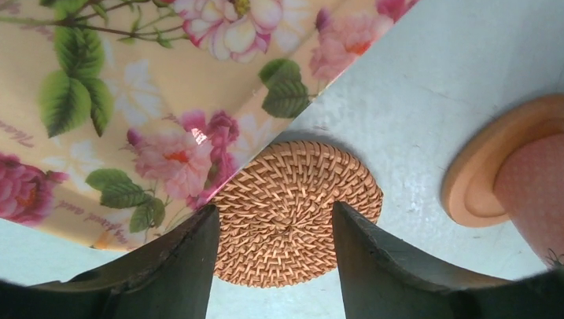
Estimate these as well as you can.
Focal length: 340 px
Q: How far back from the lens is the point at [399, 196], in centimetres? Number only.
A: 18.8
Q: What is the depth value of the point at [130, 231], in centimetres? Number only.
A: 15.0
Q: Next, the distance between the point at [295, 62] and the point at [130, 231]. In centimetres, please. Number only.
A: 10.3
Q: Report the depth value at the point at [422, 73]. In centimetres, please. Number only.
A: 14.3
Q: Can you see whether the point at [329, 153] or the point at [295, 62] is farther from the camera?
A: point at [329, 153]
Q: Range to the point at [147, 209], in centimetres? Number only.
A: 14.7
